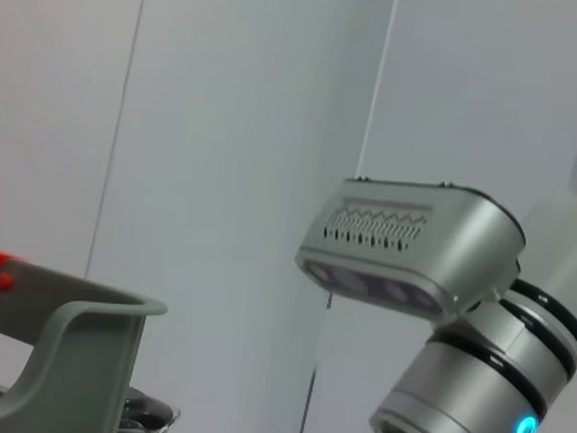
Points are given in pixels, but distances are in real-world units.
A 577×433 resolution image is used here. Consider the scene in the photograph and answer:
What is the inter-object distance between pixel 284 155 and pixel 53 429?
604 millimetres

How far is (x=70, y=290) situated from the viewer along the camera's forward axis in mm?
400

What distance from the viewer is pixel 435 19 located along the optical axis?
40.23 inches

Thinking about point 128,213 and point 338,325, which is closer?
point 128,213

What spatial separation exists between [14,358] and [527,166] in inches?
22.79

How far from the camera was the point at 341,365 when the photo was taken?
99.4 cm

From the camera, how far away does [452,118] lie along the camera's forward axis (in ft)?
3.251

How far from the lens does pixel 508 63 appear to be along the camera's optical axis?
974 mm

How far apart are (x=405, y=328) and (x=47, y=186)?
0.485 metres

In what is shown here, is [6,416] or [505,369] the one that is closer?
[6,416]

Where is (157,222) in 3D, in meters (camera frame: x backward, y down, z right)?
(-0.730, 0.005, -0.111)

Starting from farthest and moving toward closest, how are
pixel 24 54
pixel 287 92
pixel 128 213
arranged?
pixel 287 92 → pixel 128 213 → pixel 24 54

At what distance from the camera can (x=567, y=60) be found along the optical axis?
94.5 cm

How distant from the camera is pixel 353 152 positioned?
101.4 cm

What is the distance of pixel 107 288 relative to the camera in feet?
1.260

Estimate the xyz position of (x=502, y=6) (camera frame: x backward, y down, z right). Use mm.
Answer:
(-989, -235, 238)

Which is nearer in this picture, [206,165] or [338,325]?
[206,165]

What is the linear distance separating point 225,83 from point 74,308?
51.1cm

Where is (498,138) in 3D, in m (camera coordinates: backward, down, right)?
(-0.964, -0.086, 0.230)

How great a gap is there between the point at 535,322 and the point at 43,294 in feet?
0.751

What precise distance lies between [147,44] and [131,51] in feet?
0.061

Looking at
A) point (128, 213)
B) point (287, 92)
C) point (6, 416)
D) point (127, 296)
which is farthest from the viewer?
point (287, 92)

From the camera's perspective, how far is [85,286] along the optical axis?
1.290 ft
